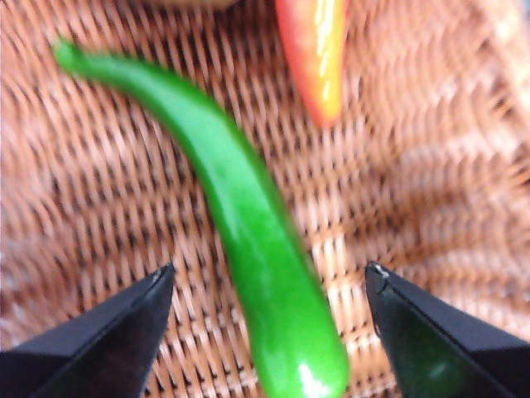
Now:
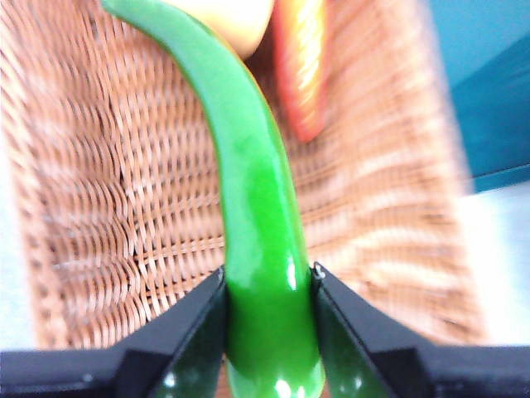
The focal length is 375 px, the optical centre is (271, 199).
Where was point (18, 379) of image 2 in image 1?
on the gripper
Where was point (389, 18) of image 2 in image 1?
out of view
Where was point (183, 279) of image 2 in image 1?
hidden
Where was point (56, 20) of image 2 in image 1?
out of view
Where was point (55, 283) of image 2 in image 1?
out of view
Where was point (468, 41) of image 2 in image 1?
out of view
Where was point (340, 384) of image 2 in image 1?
on the gripper
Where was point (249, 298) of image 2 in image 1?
moved
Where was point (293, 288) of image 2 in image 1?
moved
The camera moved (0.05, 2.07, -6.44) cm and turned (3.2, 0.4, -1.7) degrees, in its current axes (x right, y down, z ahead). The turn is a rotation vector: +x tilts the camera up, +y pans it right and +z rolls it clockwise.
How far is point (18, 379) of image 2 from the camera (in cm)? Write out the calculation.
In image 1: it moves with the camera, so can't triangulate
Depth by eye ≈ 5.2 cm
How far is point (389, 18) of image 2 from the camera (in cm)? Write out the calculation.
In image 1: out of view, so can't triangulate
Depth by eye ≈ 18.5 cm
